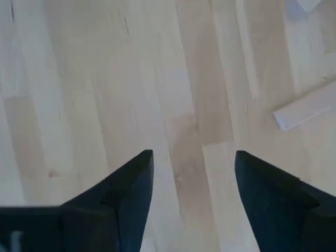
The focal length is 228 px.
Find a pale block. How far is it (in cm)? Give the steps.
Position in the image: (321, 100)
Endpoints: (316, 91), (326, 109)
Size in pixels = √((326 - 316)² + (109 - 91)²) = 21 px
True size ≈ 2.9 cm
Depth = focal length × true size / size in pixels = 228 × 2.9 / 21 = 31.5 cm
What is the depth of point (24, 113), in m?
0.342
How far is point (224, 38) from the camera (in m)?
0.319
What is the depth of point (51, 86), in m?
0.337
